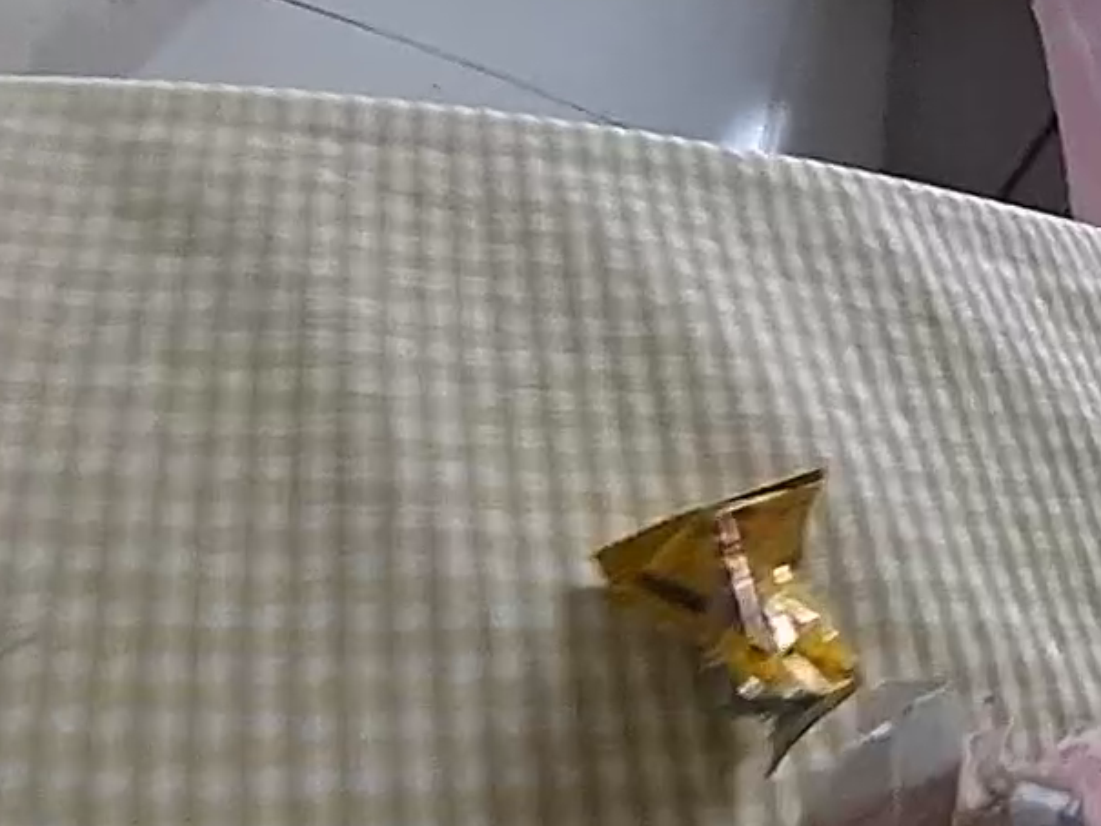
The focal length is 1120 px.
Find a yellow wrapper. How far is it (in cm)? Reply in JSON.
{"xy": [714, 570], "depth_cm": 23.2}
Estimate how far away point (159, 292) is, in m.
0.262
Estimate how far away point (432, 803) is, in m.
0.218
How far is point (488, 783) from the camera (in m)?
0.224
